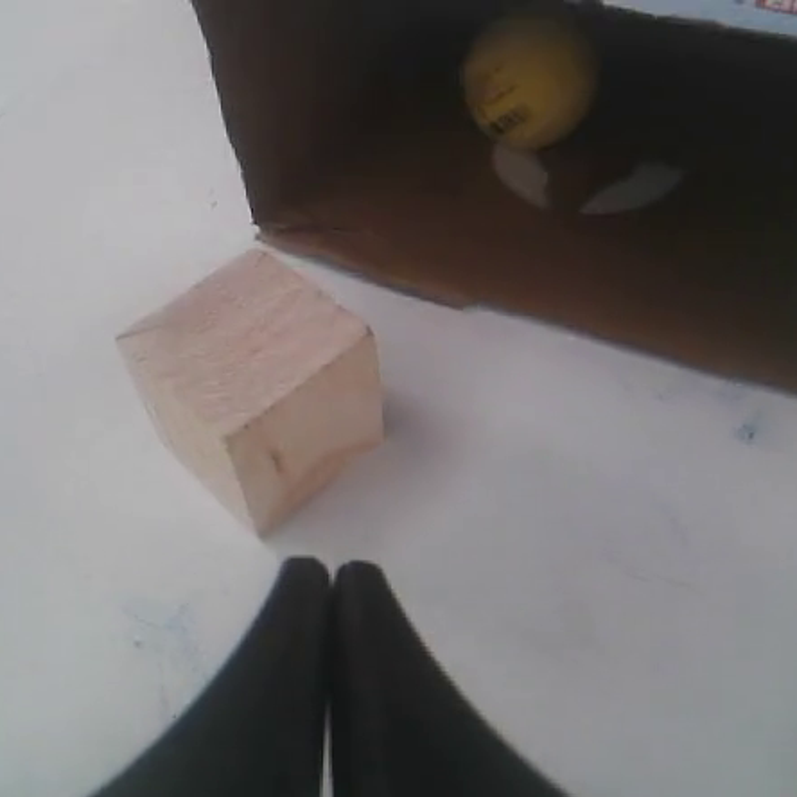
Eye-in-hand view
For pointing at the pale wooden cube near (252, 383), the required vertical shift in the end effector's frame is down.
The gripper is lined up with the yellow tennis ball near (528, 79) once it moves 9.2 centimeters to the right and 6.4 centimeters up.
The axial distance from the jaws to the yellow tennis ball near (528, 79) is 32.0 centimeters.
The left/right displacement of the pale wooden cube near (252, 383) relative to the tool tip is 2.2 centimeters to the left.
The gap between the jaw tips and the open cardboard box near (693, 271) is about 29.1 centimeters.
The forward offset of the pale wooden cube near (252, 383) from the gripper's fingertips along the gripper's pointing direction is 15.5 centimeters.
